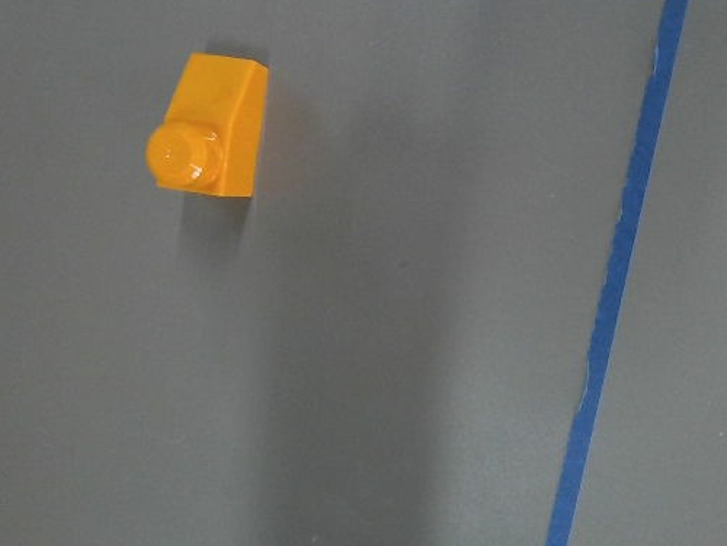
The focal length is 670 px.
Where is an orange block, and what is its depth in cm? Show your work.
Position in the image: (204, 147)
Opposite edges: (164, 118), (261, 131)
Apparent span = sqrt((261 - 164)^2 + (131 - 118)^2) = 98 px
Physical span ≈ 4.5 cm
Depth = focal length * physical span / apparent span = 670 * 4.5 / 98 = 30.8 cm
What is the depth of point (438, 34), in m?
0.31
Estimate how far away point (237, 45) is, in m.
0.33
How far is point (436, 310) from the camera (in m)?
0.32
